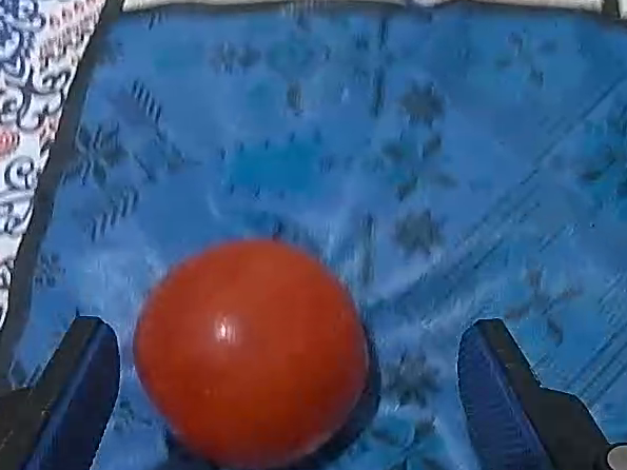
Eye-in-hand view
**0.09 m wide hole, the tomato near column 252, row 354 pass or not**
Yes.

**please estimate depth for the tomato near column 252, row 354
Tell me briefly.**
Around 0.12 m.

